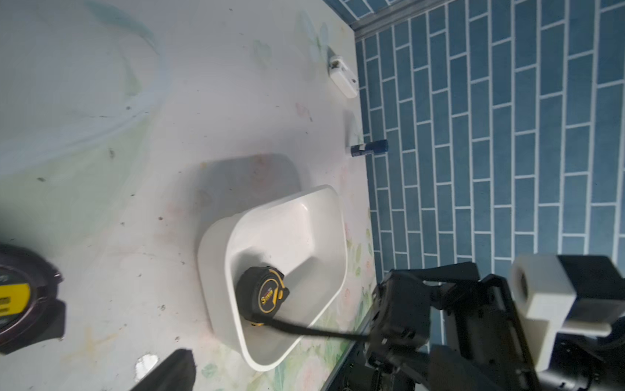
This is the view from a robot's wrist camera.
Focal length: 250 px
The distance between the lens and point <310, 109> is 0.465 m.
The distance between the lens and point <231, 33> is 0.316 m.
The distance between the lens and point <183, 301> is 0.242 m.
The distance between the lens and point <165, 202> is 0.234 m.
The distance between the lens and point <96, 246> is 0.188 m.
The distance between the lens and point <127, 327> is 0.201 m.
